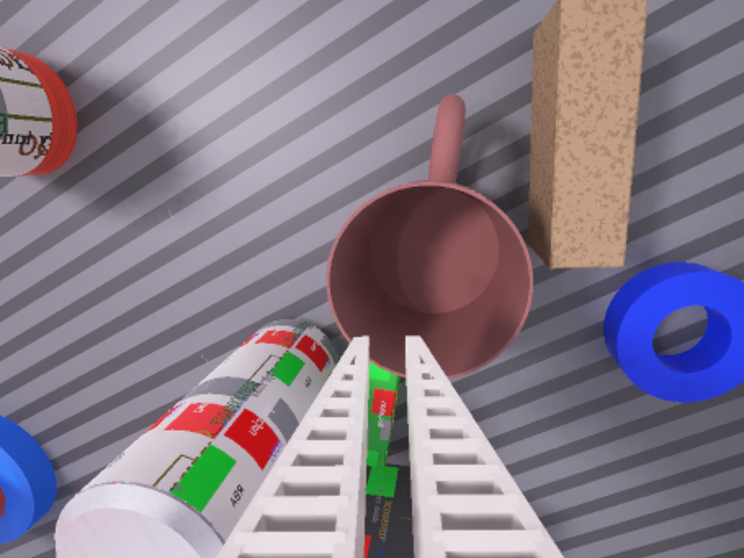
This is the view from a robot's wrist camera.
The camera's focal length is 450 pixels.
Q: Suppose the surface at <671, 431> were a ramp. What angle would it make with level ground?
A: 0°
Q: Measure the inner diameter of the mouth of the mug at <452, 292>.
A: 7.0 cm
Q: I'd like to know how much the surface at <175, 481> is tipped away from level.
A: 90°
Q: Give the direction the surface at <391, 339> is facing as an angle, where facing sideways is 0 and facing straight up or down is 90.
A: 3°
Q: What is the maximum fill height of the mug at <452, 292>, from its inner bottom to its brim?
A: 6.0 cm
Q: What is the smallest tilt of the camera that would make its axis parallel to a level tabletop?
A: 72°
